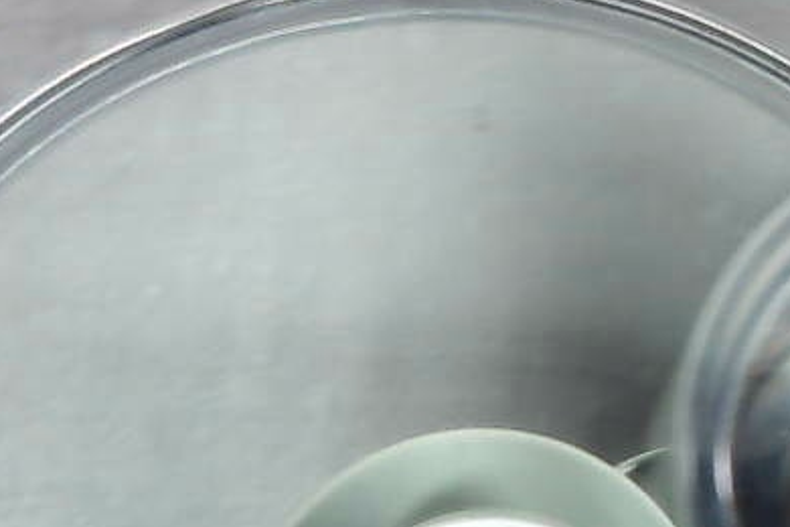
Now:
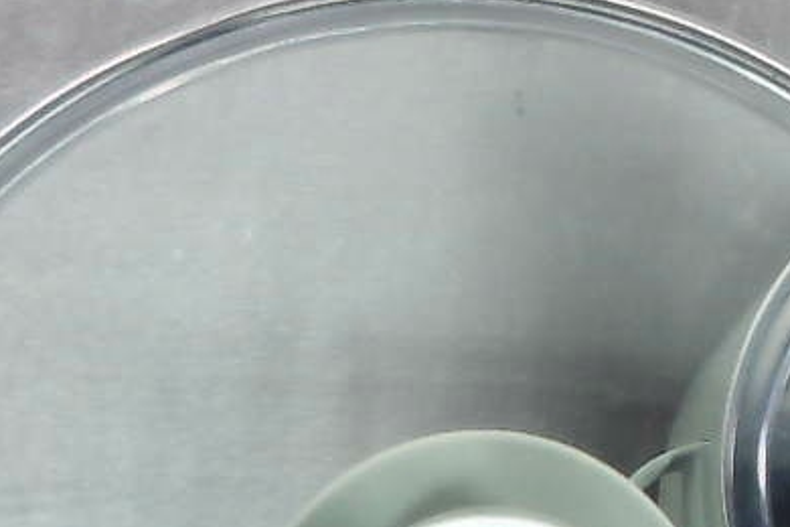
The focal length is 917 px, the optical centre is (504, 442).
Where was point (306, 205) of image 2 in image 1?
[285, 207]
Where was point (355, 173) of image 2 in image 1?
[331, 173]
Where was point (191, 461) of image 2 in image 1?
[179, 462]
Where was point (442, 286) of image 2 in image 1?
[420, 282]
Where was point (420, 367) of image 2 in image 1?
[401, 362]
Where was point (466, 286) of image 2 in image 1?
[444, 281]
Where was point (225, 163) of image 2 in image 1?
[204, 167]
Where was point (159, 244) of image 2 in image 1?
[140, 250]
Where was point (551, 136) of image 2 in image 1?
[524, 130]
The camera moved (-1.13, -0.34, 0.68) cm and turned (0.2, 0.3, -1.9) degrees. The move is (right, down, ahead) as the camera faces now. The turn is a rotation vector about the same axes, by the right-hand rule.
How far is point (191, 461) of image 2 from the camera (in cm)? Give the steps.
Match in image 1: (179, 462)
Lens distortion: small
Without the rotation = (179, 462) rotated by (-0.2, -0.3, 1.9) degrees = (173, 454)
Disparity in x = 173 - 191 = -18 px
Pixels from centre = 173 - 504 = -331 px
Depth = (focal length * move right - pixels from centre * move ahead) / disparity = (917 * (-1.13) - (-331) * 0.68) / (-18) = (-1036.21 - (-225.08)) / (-18) = -811.13 / (-18) = 45.1 cm
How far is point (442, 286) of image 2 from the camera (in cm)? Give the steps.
Match in image 1: (420, 282)
Lens distortion: small
Without the rotation = (420, 282) rotated by (-0.2, -0.3, 1.9) degrees = (421, 282)
Disparity in x = 421 - 442 = -21 px
Pixels from centre = 421 - 504 = -83 px
Depth = (focal length * move right - pixels from centre * move ahead) / disparity = (917 * (-1.13) - (-83) * 0.68) / (-21) = (-1036.21 - (-56.44)) / (-21) = -979.77 / (-21) = 46.7 cm
